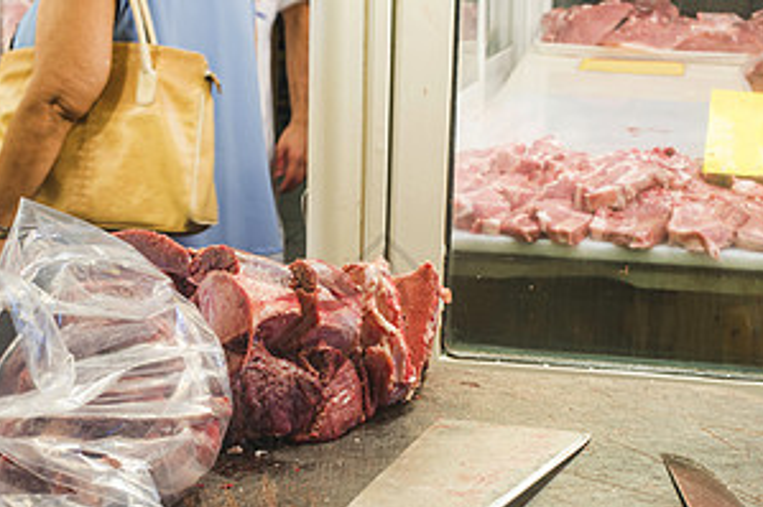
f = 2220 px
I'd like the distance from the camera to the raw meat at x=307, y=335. It's roughly 2.11 m from the lens.
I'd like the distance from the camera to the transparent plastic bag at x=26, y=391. It's roughly 1.93 m from the lens.
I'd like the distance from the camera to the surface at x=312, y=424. It's roughly 2.08 m from the lens.
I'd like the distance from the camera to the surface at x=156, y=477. It's roughly 1.91 m from the lens.
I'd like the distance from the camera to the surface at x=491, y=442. It's roughly 2.07 m from the lens.
